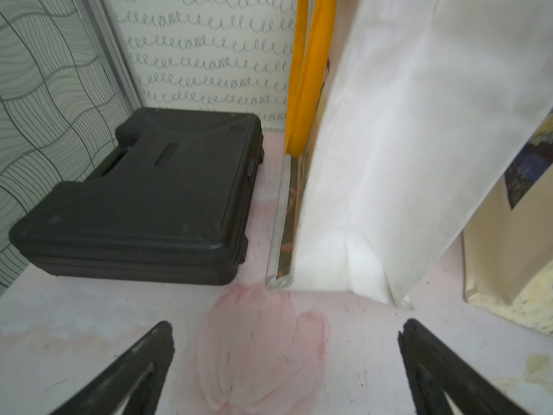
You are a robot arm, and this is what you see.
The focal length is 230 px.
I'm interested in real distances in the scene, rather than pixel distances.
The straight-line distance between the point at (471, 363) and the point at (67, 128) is 53 centimetres.
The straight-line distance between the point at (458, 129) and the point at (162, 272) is 23 centimetres.
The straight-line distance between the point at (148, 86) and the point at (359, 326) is 49 centimetres.
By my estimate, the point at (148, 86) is 43 centimetres from the camera.
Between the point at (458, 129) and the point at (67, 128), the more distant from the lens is the point at (67, 128).
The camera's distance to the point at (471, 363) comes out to 18 centimetres.
